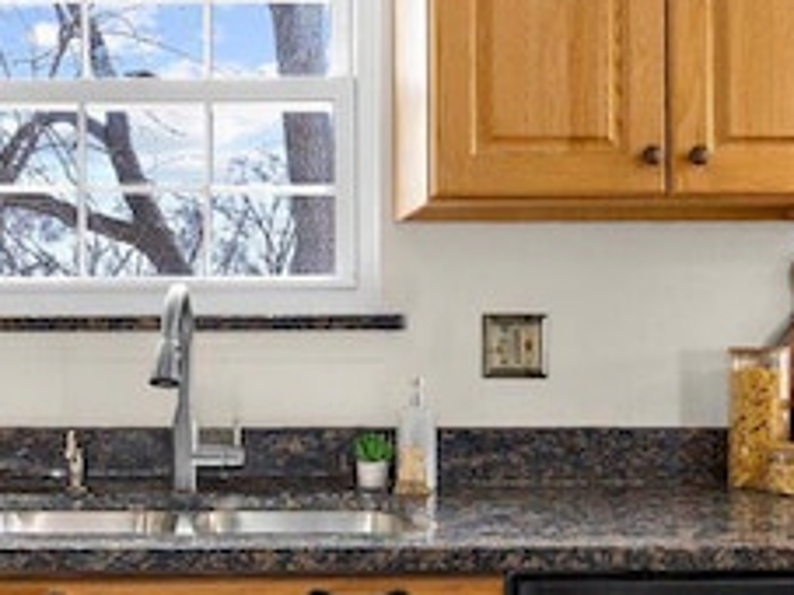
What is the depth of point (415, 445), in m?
2.514
